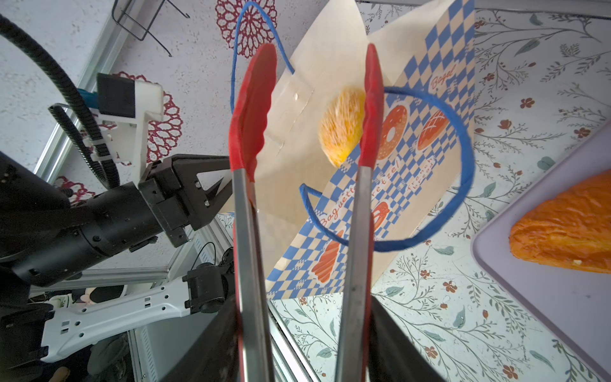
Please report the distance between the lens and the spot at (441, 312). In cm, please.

33 centimeters

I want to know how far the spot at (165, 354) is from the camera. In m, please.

0.65 meters

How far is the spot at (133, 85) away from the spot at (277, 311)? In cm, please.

46 centimeters

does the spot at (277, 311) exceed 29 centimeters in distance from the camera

yes

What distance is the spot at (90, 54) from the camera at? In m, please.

0.40 meters

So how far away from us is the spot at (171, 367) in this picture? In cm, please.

62 centimeters

